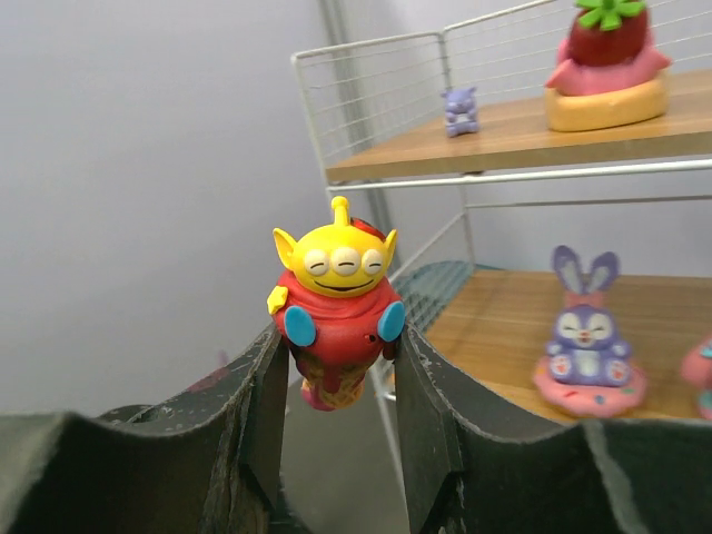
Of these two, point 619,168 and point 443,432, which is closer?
point 443,432

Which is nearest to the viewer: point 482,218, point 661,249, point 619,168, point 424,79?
point 619,168

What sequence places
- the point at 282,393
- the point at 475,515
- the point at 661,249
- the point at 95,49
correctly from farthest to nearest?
the point at 661,249 > the point at 95,49 > the point at 282,393 > the point at 475,515

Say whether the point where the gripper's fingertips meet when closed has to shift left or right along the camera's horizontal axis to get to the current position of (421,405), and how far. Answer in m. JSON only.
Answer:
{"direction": "right", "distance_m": 0.017}

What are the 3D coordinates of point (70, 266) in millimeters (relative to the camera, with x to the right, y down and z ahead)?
(-380, -6, 575)

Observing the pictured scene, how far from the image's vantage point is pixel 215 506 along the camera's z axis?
0.196ft

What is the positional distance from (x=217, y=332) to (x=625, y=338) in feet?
1.980

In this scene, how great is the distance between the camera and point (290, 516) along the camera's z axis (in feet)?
1.026

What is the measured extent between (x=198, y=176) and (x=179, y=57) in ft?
0.563

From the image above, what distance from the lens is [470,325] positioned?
1.235ft

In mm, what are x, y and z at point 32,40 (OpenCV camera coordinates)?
(-385, -274, 514)

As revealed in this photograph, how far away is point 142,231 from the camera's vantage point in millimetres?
632

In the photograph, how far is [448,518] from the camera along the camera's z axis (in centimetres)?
6.8

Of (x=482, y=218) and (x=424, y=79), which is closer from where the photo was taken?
(x=424, y=79)

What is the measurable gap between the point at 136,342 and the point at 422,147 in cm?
56.2

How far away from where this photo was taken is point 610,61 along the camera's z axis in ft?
0.623

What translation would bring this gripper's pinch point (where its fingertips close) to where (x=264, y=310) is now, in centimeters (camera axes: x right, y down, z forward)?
(-16.2, 5.3, 64.1)

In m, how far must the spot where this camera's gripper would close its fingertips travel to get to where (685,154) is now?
0.145

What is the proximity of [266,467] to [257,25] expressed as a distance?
77.0 cm

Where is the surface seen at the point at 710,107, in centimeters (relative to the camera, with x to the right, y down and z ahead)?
(15.5, -7.2, 18.9)

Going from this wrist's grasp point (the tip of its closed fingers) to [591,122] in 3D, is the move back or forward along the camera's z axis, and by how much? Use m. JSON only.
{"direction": "forward", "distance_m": 0.049}

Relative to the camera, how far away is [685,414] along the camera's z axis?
9.46 inches

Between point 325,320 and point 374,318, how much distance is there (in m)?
0.014

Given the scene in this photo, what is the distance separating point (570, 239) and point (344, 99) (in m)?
0.488

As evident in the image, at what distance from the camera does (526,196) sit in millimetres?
725

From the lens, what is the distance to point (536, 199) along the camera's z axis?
717 mm

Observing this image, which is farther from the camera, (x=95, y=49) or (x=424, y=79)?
(x=424, y=79)
